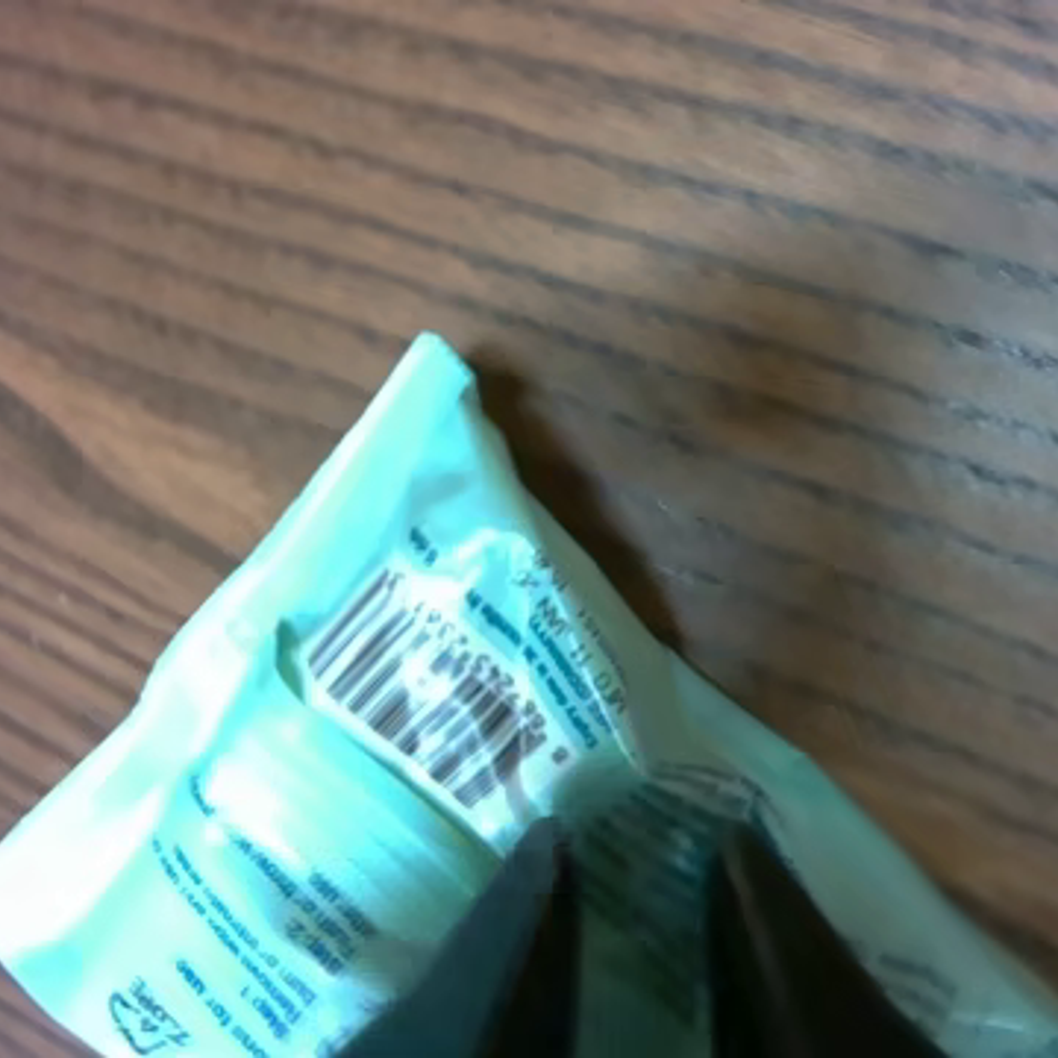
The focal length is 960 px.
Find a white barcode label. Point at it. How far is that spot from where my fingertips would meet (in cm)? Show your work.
Where the fingertips would meet: at (635, 875), depth ≈ 9.5 cm
White barcode label: at (401, 665), depth ≈ 9.6 cm
Forward = object depth - fingertip depth = 9.6 - 9.5 = 0.1 cm
Right of the fingertips ≈ -2.4 cm
Down from the fingertips ≈ -2.1 cm
Distance = √(forward² + right² + down²) = √(0.1² + (-2.4)² + (-2.1)²) = 3.2 cm
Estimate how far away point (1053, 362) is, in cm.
10.6
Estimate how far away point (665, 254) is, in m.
0.111
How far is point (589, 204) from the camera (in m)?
0.112
